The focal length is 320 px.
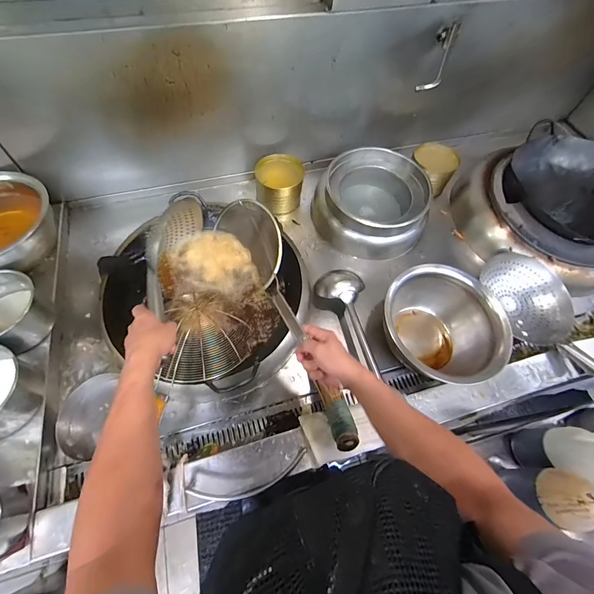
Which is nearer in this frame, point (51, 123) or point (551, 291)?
point (51, 123)

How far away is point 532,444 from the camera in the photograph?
729mm

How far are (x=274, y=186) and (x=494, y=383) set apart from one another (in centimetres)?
82.1

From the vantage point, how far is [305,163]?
1181 mm

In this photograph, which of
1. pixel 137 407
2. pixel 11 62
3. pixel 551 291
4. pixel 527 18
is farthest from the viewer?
pixel 527 18

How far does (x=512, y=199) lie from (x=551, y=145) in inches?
10.30

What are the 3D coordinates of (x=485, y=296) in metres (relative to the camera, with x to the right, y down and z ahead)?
(0.474, -0.006, 0.826)

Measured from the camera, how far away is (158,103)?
0.802 meters

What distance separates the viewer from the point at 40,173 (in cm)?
89.1

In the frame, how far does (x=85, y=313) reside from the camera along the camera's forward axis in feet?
2.879

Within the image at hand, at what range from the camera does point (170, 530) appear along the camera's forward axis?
130.1 cm

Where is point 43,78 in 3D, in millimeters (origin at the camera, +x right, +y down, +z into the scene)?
(-610, -526, 696)

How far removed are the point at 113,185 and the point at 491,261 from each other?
1.245 m

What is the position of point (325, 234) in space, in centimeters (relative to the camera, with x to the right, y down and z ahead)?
(9.2, -20.8, 103.6)

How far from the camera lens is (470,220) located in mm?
1075

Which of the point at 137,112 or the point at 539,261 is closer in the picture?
the point at 137,112

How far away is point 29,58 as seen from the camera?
637 mm

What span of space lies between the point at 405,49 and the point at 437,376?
0.968 meters

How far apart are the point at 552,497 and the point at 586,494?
58mm

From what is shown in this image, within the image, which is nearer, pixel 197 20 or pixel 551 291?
pixel 197 20

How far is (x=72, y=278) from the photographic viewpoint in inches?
35.77

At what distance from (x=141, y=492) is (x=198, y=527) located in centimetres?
118.2

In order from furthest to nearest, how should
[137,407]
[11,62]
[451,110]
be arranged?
[451,110]
[11,62]
[137,407]
